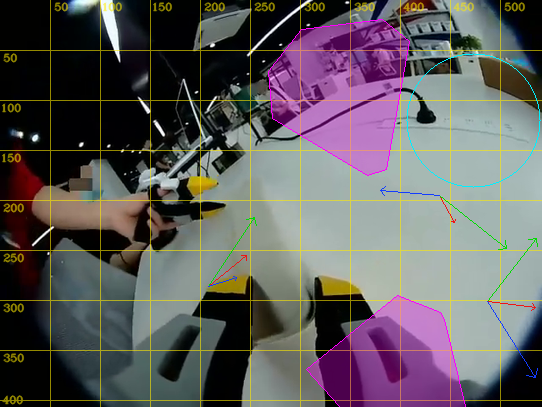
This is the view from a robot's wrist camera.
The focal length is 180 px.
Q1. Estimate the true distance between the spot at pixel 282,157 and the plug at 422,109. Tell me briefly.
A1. The distance is about 31 cm.

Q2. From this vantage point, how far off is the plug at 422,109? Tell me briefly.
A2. Estimated at 20 cm.

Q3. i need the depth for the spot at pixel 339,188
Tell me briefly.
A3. Somewhere near 21 cm.

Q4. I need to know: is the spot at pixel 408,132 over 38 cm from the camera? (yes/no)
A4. No.

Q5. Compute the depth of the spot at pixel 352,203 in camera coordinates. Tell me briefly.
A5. 18 cm.

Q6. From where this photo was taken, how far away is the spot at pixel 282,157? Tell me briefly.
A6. It's 40 cm away.

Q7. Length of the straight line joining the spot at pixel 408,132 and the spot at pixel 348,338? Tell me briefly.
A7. About 29 cm apart.

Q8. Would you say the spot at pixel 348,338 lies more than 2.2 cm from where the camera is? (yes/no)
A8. Yes.

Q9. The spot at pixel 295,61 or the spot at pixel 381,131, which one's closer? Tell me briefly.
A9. The spot at pixel 381,131.

